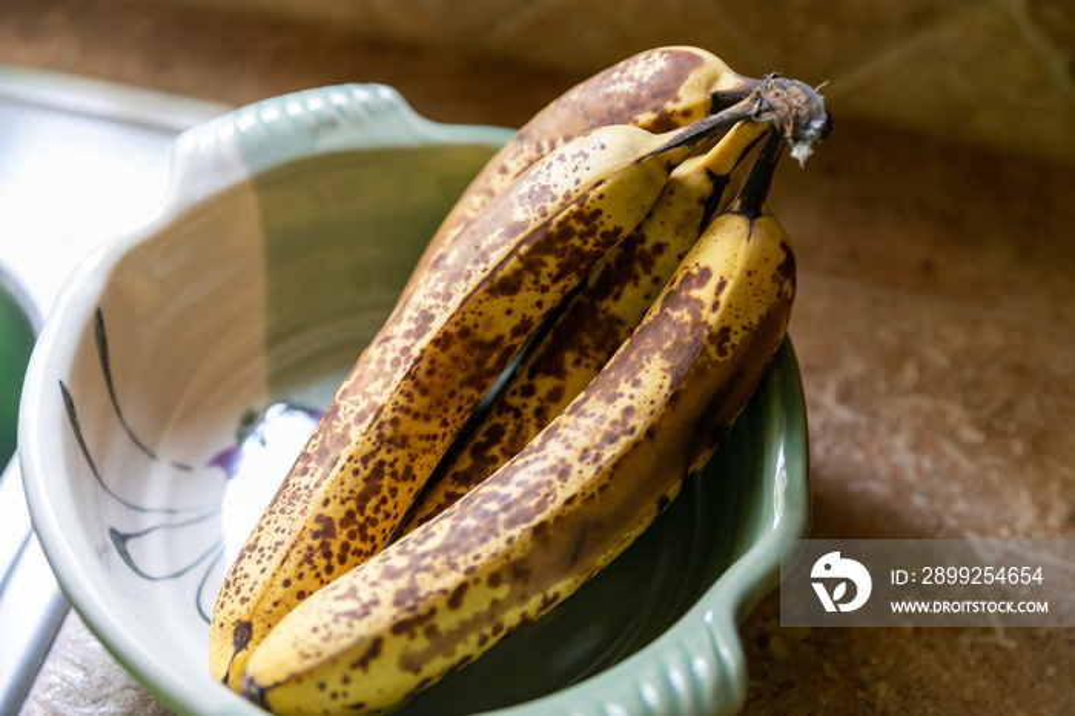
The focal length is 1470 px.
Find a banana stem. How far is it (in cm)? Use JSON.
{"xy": [771, 109], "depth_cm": 35.1}
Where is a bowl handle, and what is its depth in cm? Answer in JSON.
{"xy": [303, 135], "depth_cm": 40.8}
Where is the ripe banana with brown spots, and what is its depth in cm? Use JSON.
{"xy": [439, 367], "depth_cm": 36.0}
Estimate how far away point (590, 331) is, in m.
0.385
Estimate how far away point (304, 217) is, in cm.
42.1
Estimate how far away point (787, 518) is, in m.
0.337
